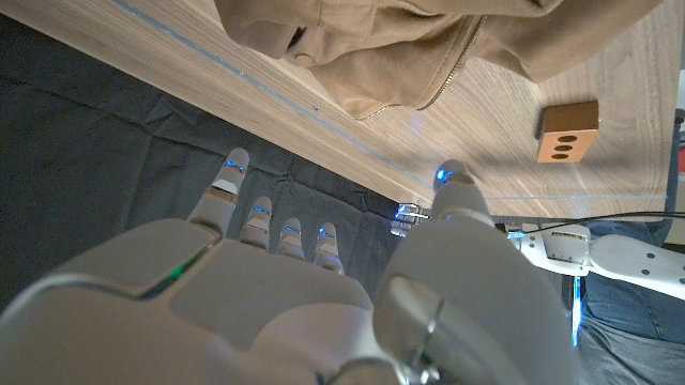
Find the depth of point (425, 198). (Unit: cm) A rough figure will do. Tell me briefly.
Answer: I'd estimate 93 centimetres.
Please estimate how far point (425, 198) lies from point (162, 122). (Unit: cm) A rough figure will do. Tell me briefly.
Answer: About 89 centimetres apart.
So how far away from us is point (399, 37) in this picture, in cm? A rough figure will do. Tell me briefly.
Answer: Estimated at 19 centimetres.
